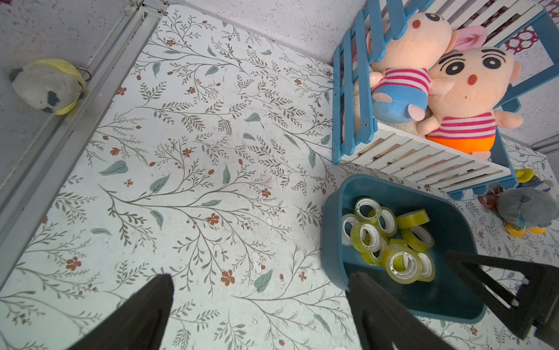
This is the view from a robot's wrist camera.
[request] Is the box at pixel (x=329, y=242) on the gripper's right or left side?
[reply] right
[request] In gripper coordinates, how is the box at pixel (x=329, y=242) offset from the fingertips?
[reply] right 9.3 cm, down 12.6 cm, forward 15.0 cm
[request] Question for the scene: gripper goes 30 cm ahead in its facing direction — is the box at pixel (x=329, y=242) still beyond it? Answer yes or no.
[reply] no
